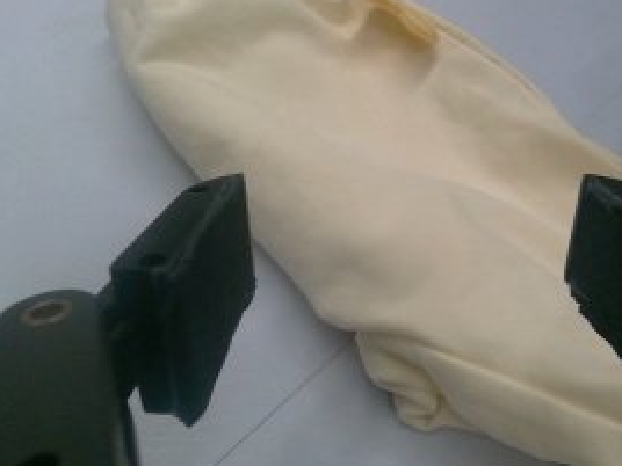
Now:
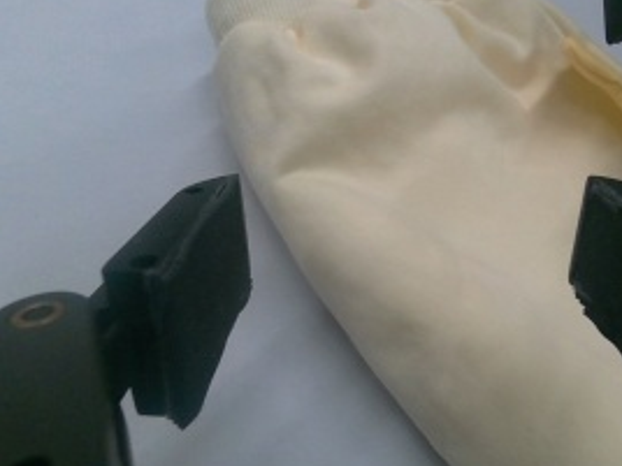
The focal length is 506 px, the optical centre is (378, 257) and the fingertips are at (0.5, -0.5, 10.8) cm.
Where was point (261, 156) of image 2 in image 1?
[129, 55]
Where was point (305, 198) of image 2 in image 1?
[160, 78]
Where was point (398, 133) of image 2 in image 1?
[229, 41]
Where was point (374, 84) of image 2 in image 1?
[203, 3]
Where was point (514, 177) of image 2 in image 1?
[329, 78]
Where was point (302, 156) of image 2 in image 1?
[156, 51]
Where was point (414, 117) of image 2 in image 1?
[241, 30]
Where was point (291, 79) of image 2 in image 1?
[146, 3]
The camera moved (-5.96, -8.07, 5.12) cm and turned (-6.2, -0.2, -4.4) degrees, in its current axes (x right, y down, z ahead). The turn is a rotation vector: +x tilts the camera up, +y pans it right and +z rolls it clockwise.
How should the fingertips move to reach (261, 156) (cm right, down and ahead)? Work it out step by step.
Match in image 1: (129, 55)
Lens distortion: small
Without the rotation = (129, 55) rotated by (6.2, 0.2, 4.4) degrees = (137, -31)
Parallax in y = -31 − 156 = -187 px
Pixels from centre = -31 − 257 = -288 px
Depth = (focal length × move down − pixels from centre × move ahead) ÷ parallax = (506 × (-8.07) − (-288) × 5.12) ÷ (-187) = (-4083.42 − (-1474.56)) ÷ (-187) = -2608.86 ÷ (-187) = 14.0 cm
Right of the camera = (x − centre x) × depth ÷ focal length = (261 − 378) × 14.0 ÷ 506 = -3.2 cm
Down from the camera = (y − centre y) × depth ÷ focal length = (156 − 257) × 14.0 ÷ 506 = -2.8 cm
Offset = (right, down, depth) − fingertips = (-3.2, -2.8, 14.0) − (0.5, -0.5, 10.8) = (-3.7, -2.3, 3.2) cm
Between the fingers? no
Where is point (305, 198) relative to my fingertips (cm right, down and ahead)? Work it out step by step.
Match in image 1: (160, 78)
Lens distortion: small
Without the rotation = (160, 78) rotated by (6.2, 0.2, 4.4) degrees = (169, -3)
Parallax in y = -3 − 198 = -201 px
Pixels from centre = -3 − 257 = -260 px
Depth = (focal length × move down − pixels from centre × move ahead) ÷ parallax = (506 × (-8.07) − (-260) × 5.12) ÷ (-201) = (-4083.42 − (-1331.2)) ÷ (-201) = -2752.22 ÷ (-201) = 13.7 cm
Right of the camera = (x − centre x) × depth ÷ focal length = (305 − 378) × 13.7 ÷ 506 = -2.0 cm
Down from the camera = (y − centre y) × depth ÷ focal length = (198 − 257) × 13.7 ÷ 506 = -1.6 cm
Offset = (right, down, depth) − fingertips = (-2.0, -1.6, 13.7) − (0.5, -0.5, 10.8) = (-2.5, -1.1, 2.9) cm
Between the fingers? no
